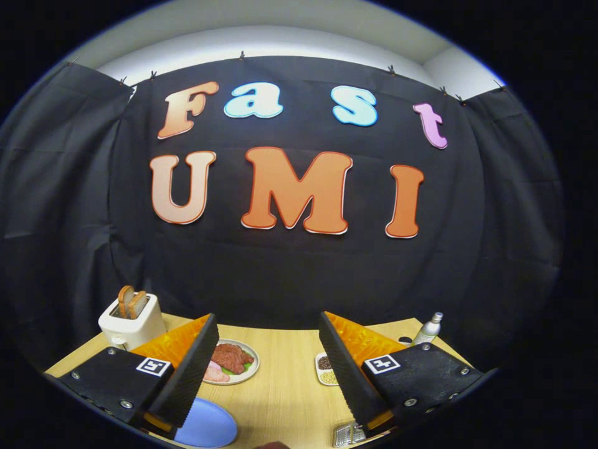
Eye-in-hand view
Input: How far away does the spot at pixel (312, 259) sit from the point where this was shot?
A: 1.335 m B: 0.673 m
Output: B
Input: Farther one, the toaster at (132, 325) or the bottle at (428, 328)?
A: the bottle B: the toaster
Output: A
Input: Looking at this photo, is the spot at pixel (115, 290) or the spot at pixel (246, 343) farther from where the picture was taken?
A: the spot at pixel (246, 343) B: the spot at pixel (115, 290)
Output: B
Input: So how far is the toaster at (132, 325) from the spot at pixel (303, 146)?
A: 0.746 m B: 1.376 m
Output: A
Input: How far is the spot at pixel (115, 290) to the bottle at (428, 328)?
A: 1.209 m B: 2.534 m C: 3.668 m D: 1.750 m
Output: A
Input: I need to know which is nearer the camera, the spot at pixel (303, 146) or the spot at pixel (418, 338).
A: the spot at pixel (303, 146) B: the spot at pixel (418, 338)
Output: B
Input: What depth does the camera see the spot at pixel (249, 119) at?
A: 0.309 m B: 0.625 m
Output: B
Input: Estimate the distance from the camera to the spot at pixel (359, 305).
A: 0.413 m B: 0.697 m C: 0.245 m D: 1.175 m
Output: B
